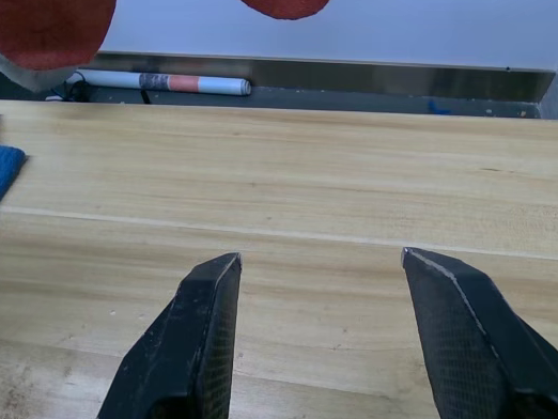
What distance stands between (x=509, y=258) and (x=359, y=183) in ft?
0.356

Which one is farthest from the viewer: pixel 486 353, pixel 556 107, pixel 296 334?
pixel 556 107

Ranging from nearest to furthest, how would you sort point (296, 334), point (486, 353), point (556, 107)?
1. point (486, 353)
2. point (296, 334)
3. point (556, 107)

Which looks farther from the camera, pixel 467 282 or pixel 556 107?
pixel 556 107

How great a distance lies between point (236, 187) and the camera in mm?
313

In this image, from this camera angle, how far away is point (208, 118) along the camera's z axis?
0.363m

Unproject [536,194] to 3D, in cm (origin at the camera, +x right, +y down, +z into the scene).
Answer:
(17.6, -1.0, 28.1)

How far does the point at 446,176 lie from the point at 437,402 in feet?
0.792

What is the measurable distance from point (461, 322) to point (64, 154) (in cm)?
35.4

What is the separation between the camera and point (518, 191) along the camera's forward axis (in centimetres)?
28.4

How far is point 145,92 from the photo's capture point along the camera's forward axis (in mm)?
1270

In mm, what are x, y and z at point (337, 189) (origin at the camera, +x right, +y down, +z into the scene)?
(42, -14, 301)

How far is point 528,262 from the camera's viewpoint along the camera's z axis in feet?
0.820

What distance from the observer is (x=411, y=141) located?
0.319 metres

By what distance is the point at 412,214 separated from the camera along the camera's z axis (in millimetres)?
281

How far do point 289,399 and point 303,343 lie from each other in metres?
0.030

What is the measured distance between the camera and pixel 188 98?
47.87 inches

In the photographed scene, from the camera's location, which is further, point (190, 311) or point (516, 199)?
point (516, 199)

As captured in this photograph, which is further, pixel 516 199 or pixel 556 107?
pixel 556 107

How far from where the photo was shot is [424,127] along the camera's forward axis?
32.7 centimetres

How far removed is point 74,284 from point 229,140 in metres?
0.157

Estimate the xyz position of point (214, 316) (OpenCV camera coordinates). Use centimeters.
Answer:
(-1.1, 1.8, 7.1)

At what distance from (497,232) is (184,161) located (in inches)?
9.16
